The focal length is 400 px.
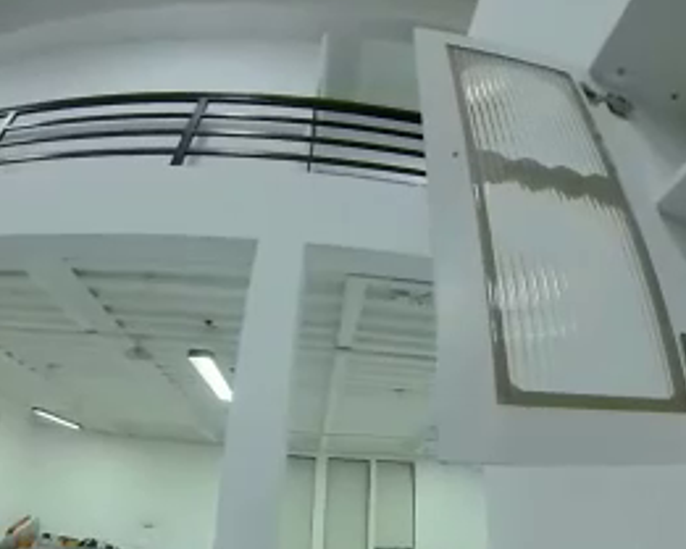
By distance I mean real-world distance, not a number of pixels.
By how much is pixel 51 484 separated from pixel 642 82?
7718 millimetres

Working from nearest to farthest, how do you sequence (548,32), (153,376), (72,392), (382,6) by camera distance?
(548,32) → (382,6) → (153,376) → (72,392)

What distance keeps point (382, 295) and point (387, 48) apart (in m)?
2.557

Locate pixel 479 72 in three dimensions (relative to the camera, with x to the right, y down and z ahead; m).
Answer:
(0.196, -0.308, 0.568)

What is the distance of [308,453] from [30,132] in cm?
576.6

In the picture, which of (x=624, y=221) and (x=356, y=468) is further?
(x=356, y=468)

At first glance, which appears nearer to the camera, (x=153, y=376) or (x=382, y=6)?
(x=382, y=6)

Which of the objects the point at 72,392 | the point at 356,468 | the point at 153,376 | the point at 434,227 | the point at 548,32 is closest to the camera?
the point at 434,227

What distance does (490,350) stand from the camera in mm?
313

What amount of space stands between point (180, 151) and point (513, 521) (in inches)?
99.12

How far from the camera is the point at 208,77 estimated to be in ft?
10.789

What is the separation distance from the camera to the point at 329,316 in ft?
8.799

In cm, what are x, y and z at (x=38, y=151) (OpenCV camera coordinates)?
(-203.5, -92.5, 238.3)

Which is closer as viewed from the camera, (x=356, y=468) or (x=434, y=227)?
(x=434, y=227)

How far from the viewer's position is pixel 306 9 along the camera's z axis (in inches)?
133.97

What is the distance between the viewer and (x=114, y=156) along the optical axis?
2363 millimetres

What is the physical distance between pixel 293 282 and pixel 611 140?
134.7 centimetres

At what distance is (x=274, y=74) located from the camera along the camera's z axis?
11.107 feet

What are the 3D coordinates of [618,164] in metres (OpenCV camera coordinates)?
(0.370, -0.167, 0.485)

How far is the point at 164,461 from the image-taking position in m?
5.563

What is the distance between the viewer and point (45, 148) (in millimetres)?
2396

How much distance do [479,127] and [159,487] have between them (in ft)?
22.016

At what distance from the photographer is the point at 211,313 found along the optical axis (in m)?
2.907
